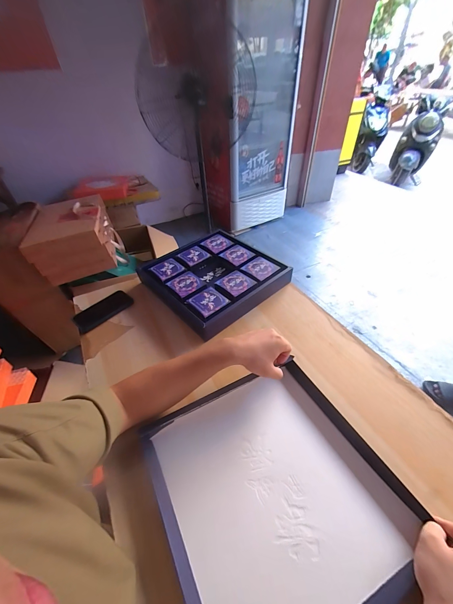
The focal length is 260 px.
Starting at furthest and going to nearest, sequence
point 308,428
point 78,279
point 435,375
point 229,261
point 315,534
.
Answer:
point 435,375
point 78,279
point 229,261
point 308,428
point 315,534

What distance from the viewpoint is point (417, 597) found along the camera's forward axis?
0.310 metres

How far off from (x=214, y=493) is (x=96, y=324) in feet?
1.677

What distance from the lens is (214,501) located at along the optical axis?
16.51 inches

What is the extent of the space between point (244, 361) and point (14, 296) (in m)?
1.296

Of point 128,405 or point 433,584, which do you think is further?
point 128,405

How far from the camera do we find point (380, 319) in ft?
5.824

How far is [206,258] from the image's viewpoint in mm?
844

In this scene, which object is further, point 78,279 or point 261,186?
point 261,186

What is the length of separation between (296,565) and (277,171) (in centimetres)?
283.8

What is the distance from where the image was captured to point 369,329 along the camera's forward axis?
1.731 m

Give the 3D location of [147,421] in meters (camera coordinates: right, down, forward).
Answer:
(-0.148, 0.224, 0.489)

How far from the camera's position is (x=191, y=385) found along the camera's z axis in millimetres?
475

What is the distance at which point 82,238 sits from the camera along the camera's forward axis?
1.117m

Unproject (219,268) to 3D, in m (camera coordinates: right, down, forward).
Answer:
(-0.023, -0.110, 0.845)

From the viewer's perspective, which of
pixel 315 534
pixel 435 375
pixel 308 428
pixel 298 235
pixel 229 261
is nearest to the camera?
pixel 315 534

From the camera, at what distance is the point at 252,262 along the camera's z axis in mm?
817

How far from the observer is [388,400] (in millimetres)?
522

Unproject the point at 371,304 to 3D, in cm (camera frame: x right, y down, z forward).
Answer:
(104.2, 2.0, 187.2)

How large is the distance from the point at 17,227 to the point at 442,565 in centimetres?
168.3

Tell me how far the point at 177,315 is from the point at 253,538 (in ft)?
1.615

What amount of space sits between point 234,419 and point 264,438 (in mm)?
64

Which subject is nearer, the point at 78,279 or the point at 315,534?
the point at 315,534
